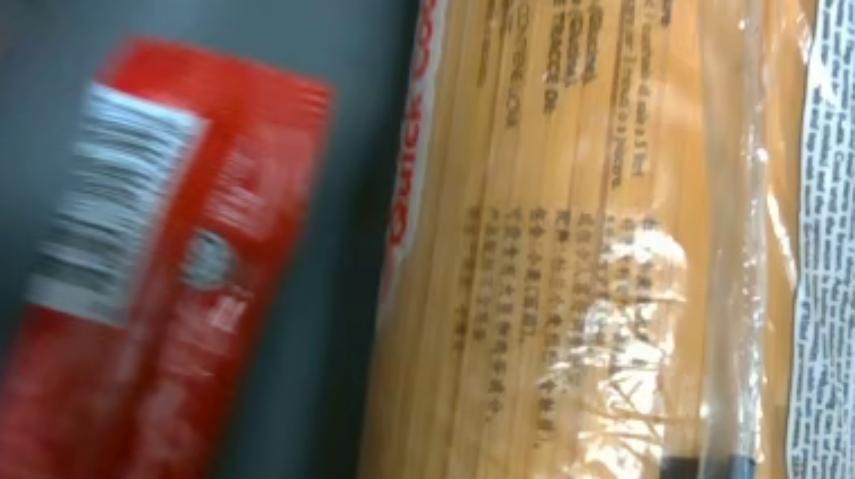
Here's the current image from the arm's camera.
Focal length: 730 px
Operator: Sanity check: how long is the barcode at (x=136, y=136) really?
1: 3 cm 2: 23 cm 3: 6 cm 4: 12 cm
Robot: 1: 3 cm
